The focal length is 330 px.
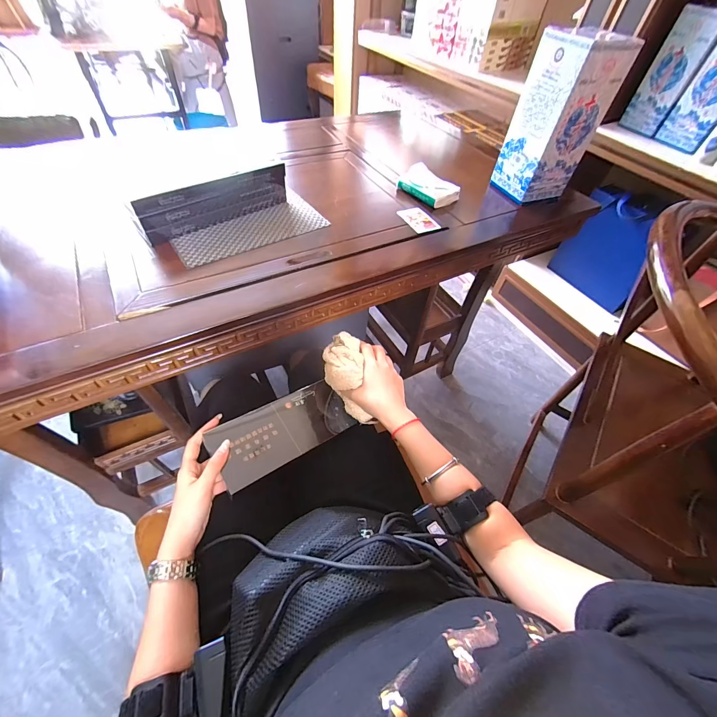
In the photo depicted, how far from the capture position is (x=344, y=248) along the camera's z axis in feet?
2.004

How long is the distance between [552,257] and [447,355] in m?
0.753

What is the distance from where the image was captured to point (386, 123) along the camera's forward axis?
2052 millimetres

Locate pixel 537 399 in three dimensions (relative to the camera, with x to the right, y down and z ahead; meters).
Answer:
(0.709, 0.163, 1.296)

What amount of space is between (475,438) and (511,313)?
0.702 meters

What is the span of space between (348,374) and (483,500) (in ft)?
0.804

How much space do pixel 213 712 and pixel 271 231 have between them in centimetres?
65.1

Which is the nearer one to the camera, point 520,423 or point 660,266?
point 660,266

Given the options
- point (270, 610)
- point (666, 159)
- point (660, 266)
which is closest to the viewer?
point (270, 610)

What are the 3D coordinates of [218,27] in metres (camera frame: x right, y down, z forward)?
(-0.859, -2.030, 1.999)

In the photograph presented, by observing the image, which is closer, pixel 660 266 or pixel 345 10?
pixel 660 266

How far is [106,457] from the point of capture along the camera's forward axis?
0.705 metres

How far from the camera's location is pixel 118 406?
763 mm

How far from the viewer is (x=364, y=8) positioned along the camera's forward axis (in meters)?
1.793

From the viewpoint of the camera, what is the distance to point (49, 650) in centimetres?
77.5

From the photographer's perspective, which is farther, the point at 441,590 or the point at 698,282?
the point at 698,282

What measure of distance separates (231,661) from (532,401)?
1.273m

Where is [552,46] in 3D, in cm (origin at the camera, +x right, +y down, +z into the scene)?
(36.3, -58.4, 61.1)

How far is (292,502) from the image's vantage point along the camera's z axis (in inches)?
20.51

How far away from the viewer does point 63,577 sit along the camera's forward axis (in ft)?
2.839

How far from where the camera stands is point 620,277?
4.026 feet

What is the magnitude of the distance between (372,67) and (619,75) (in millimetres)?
2024

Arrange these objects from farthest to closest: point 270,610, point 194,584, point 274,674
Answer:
point 194,584
point 270,610
point 274,674
